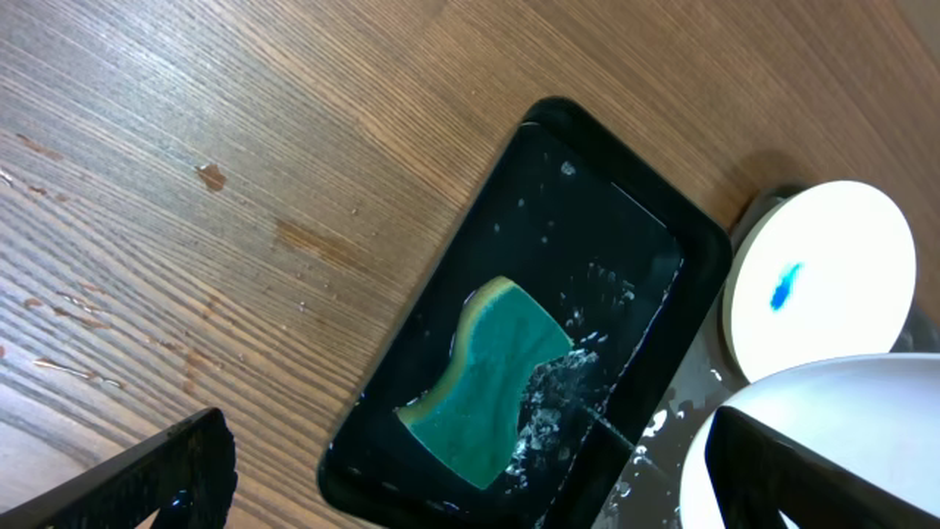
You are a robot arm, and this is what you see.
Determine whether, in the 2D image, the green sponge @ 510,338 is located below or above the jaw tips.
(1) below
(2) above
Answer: 2
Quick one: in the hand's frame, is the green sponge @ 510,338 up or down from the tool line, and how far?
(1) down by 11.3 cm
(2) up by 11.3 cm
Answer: 1
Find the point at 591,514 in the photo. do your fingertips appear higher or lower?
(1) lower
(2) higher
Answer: 2
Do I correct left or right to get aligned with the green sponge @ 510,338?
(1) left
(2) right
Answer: 2
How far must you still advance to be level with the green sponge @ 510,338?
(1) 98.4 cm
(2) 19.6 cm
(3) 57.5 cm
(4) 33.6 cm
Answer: 2
